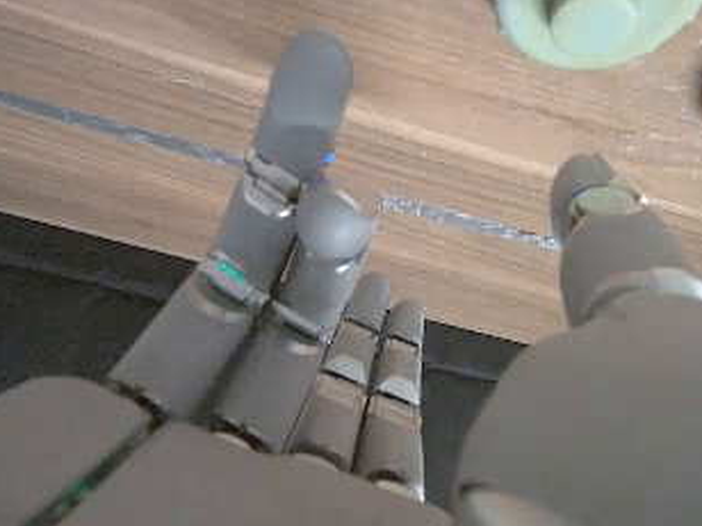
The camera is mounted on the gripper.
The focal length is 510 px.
Q1. Depth check: which is nearer the camera, the point at (x=671, y=12) or the point at (x=447, y=260)?
A1. Checking the point at (x=671, y=12) against the point at (x=447, y=260), the one with less depth is the point at (x=671, y=12).

Q2. From the point at (x=545, y=146), how far is the point at (x=671, y=12)?
A2. The distance of the point at (x=545, y=146) from the point at (x=671, y=12) is about 10.2 cm.

Q3. Which one is deeper in the image, the point at (x=545, y=146) or the point at (x=44, y=89)?
A3. Checking the point at (x=44, y=89) against the point at (x=545, y=146), the farther from the camera turns out to be the point at (x=44, y=89).

